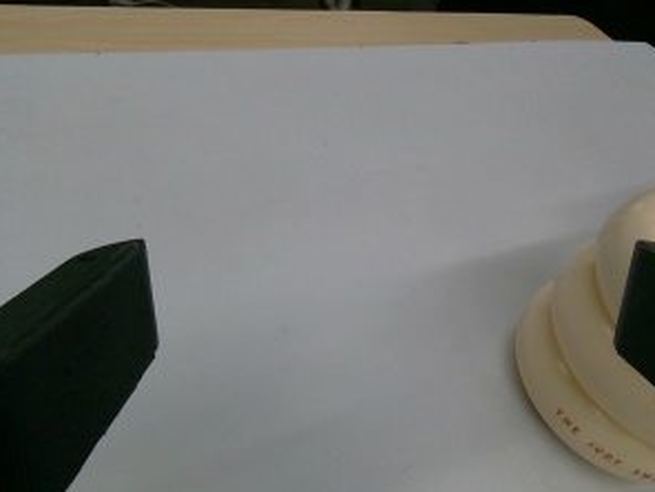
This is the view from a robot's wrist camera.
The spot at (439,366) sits 9.0 inches from the camera.
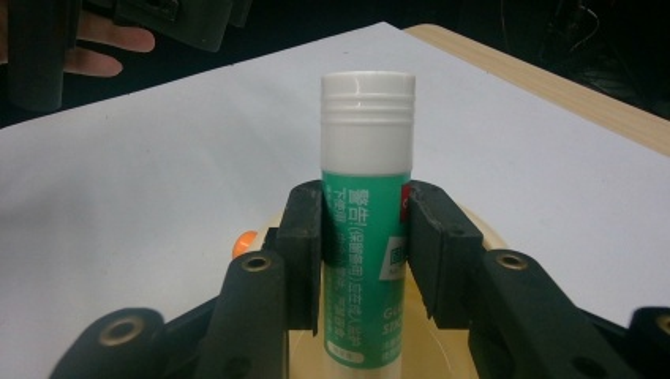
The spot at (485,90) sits 14.5 inches from the camera.
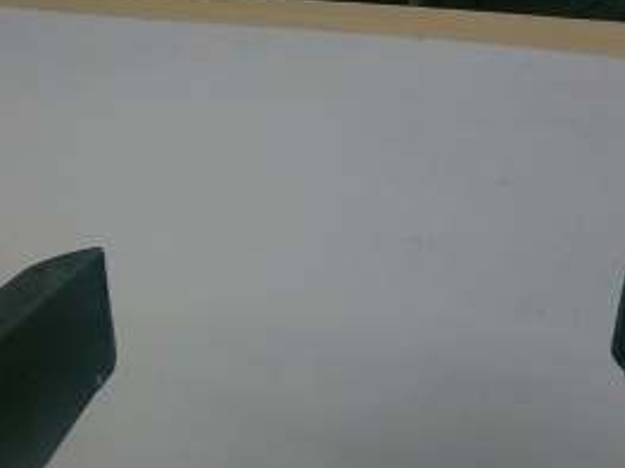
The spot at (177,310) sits 7.6 inches from the camera.
